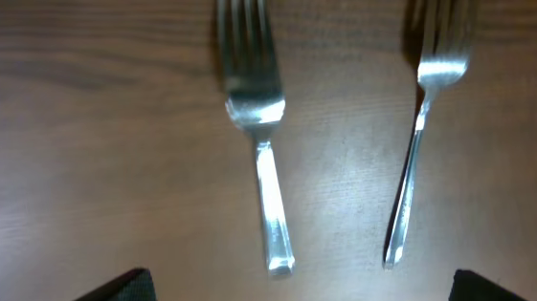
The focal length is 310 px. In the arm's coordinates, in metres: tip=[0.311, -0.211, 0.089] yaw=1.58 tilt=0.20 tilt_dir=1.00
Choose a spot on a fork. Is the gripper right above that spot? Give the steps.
Fork: at (449, 13)
Going straight down, the gripper lands at: (271, 148)
Offset right in the image ≈ 0.090 m
Offset up in the image ≈ 0.067 m
Image right, in the arm's axes = (cos(yaw), sin(yaw)) = (cos(1.58), sin(1.58)) = (-0.009, 1.000)
Image up, in the arm's axes = (-sin(yaw), cos(yaw)) = (-1.000, -0.009)
Move = offset right × image right + offset up × image up = 0.090 × (-0.009, 1.000) + 0.067 × (-1.000, -0.009) = (-0.068, 0.089) m
Goal = tip + move = (0.311, -0.211) + (-0.068, 0.089) = (0.243, -0.122) m
Length of the move = √((-0.068)² + 0.089²) = 0.112 m
Lined up (within 0.02 m)? 0.112 ≥ 0.02, so no
